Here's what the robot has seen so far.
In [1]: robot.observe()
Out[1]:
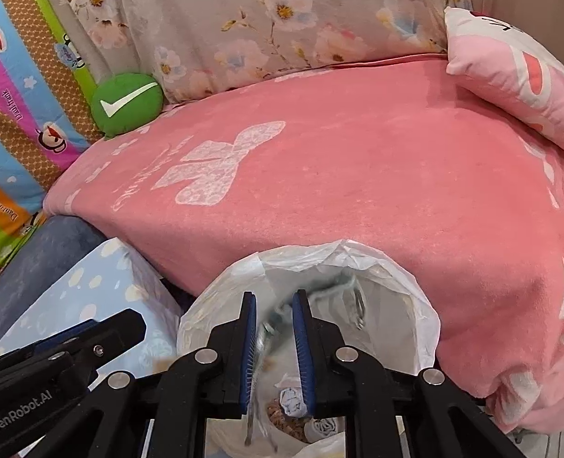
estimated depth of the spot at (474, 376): 11 inches
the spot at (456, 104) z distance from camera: 17 inches
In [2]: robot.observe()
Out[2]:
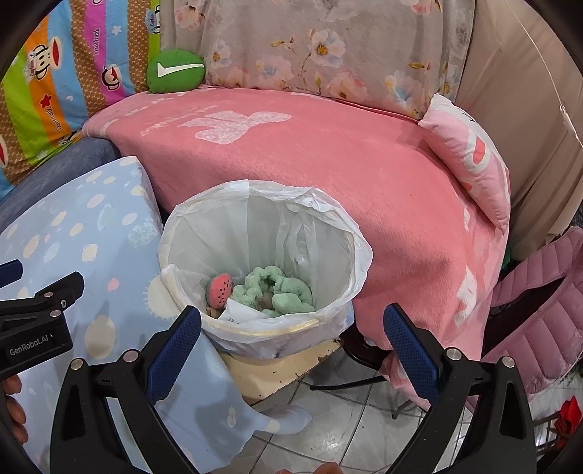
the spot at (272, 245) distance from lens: 16 inches
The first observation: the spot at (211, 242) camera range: 16 inches
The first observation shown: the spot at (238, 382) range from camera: 3 inches
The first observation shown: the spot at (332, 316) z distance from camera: 15 inches
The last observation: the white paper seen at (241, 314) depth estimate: 13 inches
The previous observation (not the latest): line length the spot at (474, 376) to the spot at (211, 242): 17 inches
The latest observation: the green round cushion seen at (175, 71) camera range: 33 inches
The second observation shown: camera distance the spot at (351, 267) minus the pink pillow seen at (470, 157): -5 inches
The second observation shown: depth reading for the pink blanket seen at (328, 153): 16 inches
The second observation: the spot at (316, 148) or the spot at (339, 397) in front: the spot at (316, 148)
